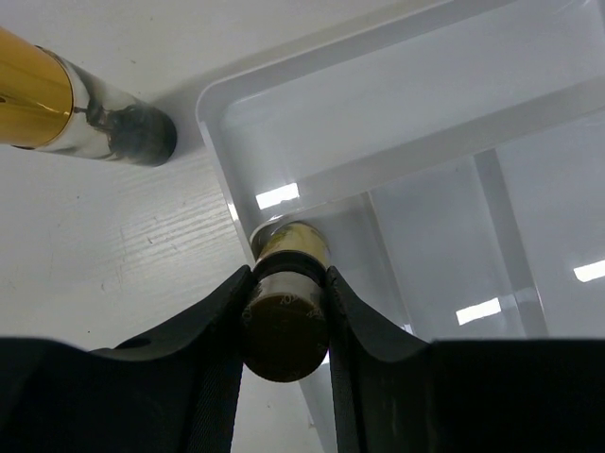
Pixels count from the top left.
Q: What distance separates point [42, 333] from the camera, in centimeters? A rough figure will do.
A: It's roughly 28 cm from the lens.
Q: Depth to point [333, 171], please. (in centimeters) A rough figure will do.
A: Estimated at 25 cm.
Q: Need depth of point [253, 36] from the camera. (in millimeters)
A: It's roughly 250 mm from the lens.
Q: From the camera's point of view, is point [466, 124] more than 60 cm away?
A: No
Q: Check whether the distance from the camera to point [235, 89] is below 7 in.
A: No
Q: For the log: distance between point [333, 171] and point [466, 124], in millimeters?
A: Around 95 mm, point to point.
